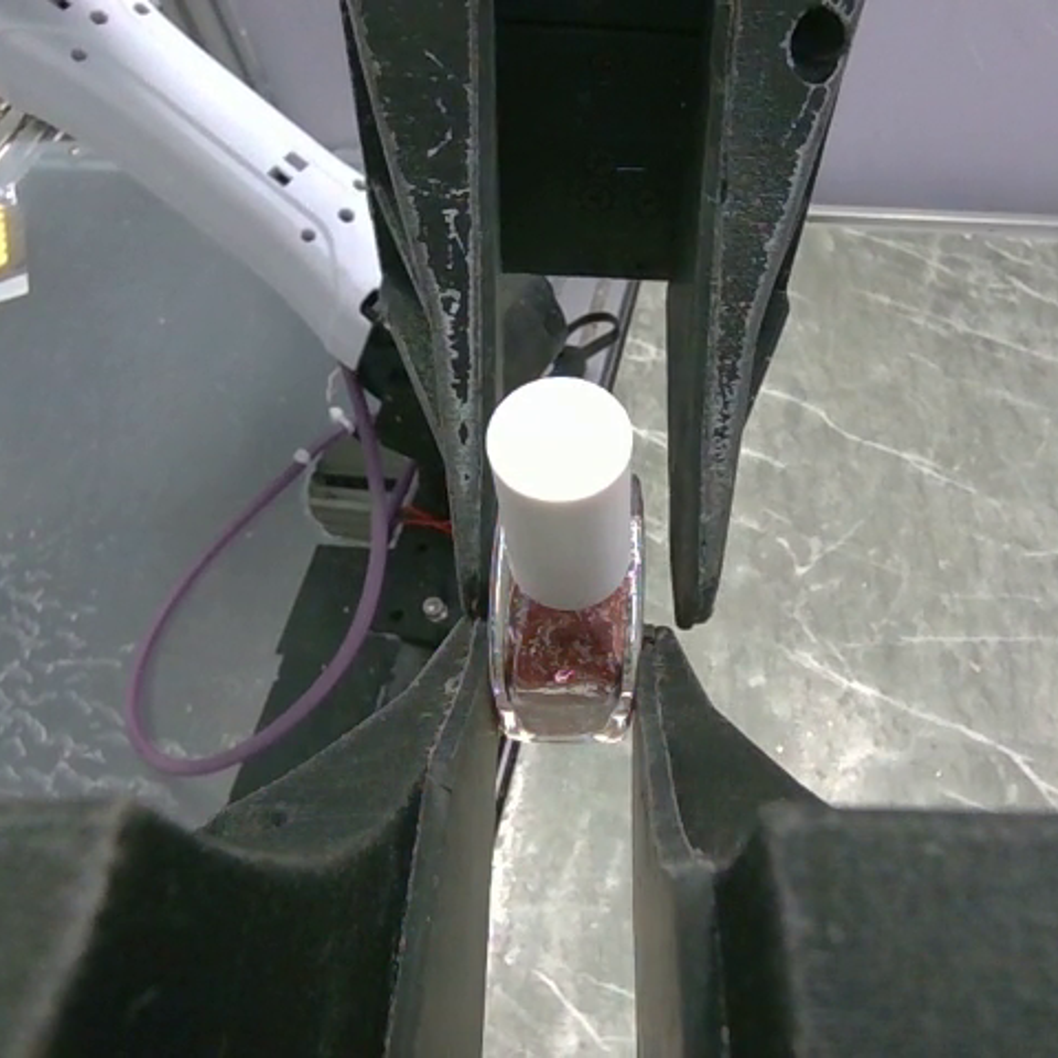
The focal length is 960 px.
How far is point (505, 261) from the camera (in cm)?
18.0
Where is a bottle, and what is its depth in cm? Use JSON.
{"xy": [569, 530], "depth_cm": 10.4}
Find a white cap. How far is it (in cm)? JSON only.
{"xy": [556, 441], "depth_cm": 10.1}
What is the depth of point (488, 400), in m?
0.136
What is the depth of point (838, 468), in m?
0.512
